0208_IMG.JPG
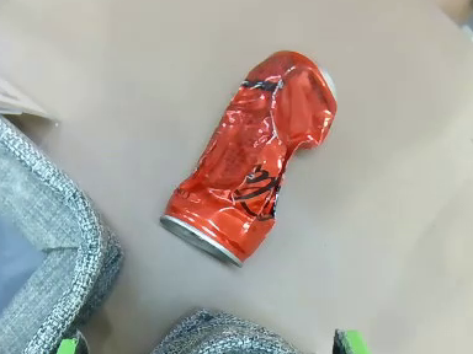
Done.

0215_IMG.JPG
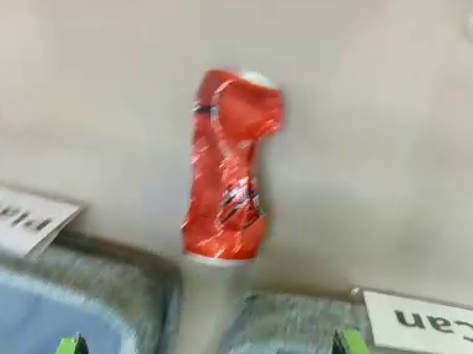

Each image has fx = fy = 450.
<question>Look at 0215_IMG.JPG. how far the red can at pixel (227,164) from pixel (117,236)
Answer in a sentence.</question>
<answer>The actual distance between the red can at pixel (227,164) and pixel (117,236) is close to 4.5 inches.</answer>
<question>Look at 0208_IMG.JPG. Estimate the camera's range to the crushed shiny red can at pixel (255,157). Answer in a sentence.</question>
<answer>The crushed shiny red can at pixel (255,157) lies at roughly 9.3 inches from the camera.</answer>
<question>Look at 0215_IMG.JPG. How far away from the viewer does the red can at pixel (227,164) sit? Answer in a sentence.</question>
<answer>The z-distance from the camera to the red can at pixel (227,164) is 11.3 inches.</answer>
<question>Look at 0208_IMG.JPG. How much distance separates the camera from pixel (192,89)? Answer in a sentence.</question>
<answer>The estimated depth of pixel (192,89) from the camera is 11.1 inches.</answer>
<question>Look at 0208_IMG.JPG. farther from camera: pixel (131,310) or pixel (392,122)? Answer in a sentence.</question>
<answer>For pixel (131,310) versus pixel (392,122), the deeper object is pixel (392,122).</answer>
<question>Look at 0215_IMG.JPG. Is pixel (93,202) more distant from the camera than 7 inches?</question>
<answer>yes</answer>
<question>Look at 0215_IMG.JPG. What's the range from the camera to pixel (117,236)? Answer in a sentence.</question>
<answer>Looking through the camera, pixel (117,236) is about 13.2 inches away.</answer>
